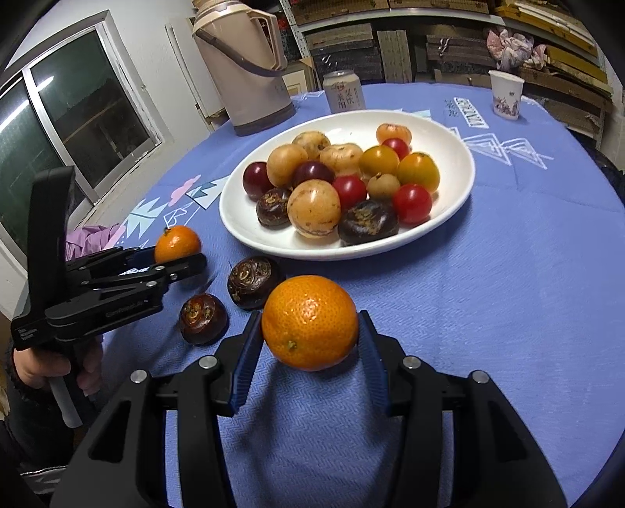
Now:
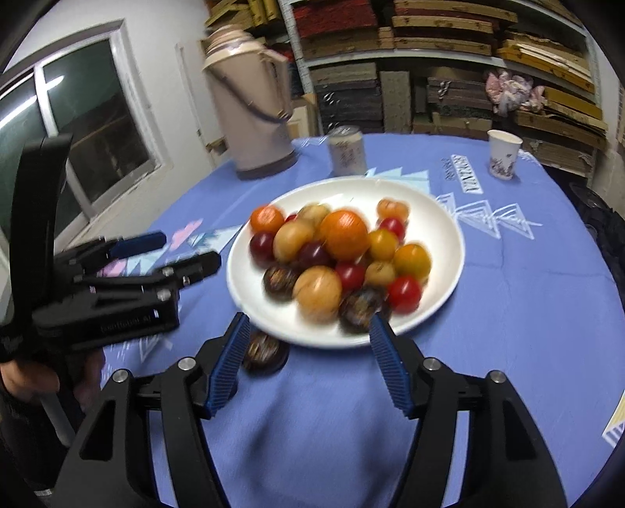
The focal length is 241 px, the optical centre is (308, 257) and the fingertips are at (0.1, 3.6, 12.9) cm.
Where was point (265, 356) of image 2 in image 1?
[257, 283]
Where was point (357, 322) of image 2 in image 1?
[360, 230]
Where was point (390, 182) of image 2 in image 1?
[389, 112]
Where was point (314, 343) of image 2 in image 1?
[312, 255]
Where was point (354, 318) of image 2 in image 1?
[356, 226]
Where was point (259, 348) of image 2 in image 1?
[250, 273]
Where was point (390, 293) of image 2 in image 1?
[395, 201]
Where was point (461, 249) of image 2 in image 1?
[471, 164]
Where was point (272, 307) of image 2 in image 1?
[267, 231]
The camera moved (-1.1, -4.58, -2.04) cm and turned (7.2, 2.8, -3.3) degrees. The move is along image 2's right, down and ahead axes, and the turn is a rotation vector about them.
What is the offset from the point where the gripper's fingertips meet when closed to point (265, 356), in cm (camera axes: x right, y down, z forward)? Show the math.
Match in image 1: (257, 283)
Lens distortion: too large to triangulate
Depth by eye ≈ 18.2 cm
Right of the camera ≈ -3.5 cm
Down from the camera ≈ 8.1 cm
From the fingertips = (right, down, depth) - fingertips = (-3.5, 8.1, 18.2) - (0.1, 3.6, 12.9) = (-3.6, 4.5, 5.3) cm
Would closing now pinch that exact spot? no
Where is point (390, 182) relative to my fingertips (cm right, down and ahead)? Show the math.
Match in image 1: (389, 112)
Lens distortion: too large to triangulate
Depth by eye ≈ 31.0 cm
Right of the camera ≈ 11.3 cm
Down from the camera ≈ -10.5 cm
From the fingertips = (right, down, depth) - fingertips = (11.3, -10.5, 31.0) - (0.1, 3.6, 12.9) = (11.2, -14.1, 18.1) cm
Would closing now pinch that exact spot? no
